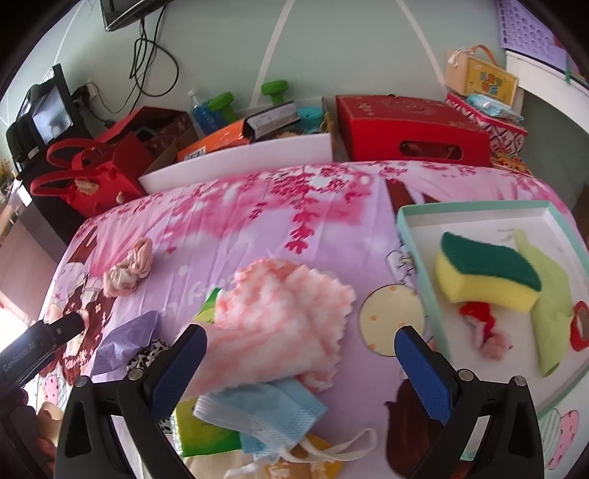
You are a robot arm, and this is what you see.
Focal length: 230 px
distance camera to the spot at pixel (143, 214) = 34.3 cm.
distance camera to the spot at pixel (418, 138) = 34.6 cm.
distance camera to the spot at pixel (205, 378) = 10.2 cm.
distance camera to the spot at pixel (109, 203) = 42.3 cm.
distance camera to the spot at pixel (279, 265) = 19.5 cm.
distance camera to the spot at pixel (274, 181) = 32.0 cm.
